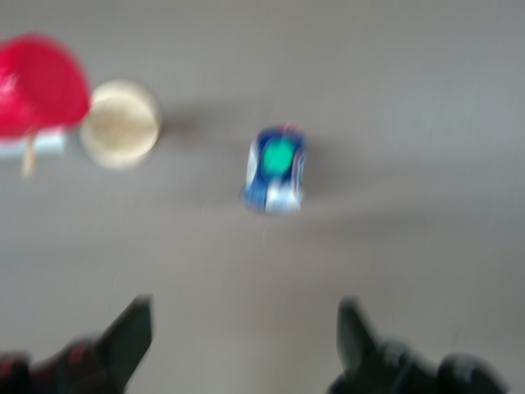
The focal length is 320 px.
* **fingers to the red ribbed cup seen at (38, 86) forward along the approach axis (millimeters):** 66
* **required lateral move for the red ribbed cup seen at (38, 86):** left
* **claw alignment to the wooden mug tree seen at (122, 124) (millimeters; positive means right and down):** (-210, -151)
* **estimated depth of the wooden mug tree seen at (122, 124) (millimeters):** 488
